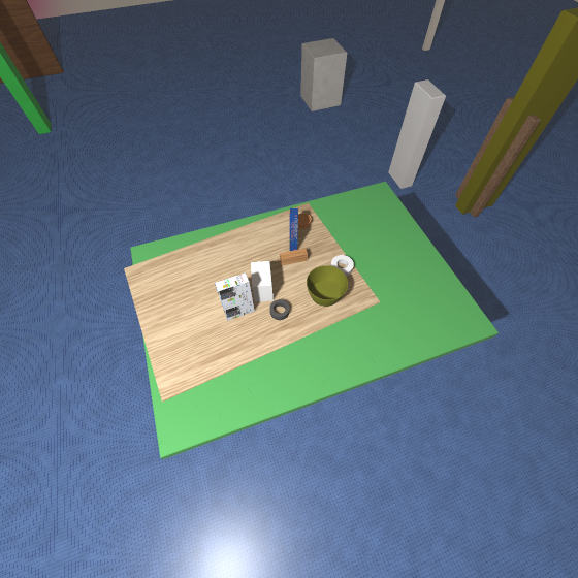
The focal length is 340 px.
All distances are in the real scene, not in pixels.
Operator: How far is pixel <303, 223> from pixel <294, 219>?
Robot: 124mm.
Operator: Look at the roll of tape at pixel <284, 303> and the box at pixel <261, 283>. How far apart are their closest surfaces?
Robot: 12mm.
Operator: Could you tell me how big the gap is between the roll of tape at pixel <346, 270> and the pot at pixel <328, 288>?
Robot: 23mm.
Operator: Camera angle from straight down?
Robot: 32°.
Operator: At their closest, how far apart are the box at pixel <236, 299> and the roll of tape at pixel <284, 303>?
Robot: 40mm.
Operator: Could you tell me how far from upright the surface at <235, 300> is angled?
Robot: 0°.
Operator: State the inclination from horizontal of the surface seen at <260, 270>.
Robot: 0°.
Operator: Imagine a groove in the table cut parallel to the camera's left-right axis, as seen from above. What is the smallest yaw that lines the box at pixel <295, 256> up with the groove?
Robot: 14°.
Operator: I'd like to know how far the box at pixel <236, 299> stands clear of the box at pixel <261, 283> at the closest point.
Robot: 9mm.
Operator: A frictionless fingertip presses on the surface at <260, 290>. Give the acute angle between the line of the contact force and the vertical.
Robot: 88°.
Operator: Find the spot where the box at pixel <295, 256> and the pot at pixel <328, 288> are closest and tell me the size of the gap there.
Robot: 69mm.
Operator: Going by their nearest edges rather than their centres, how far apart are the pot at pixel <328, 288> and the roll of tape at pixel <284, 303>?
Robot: 61mm.
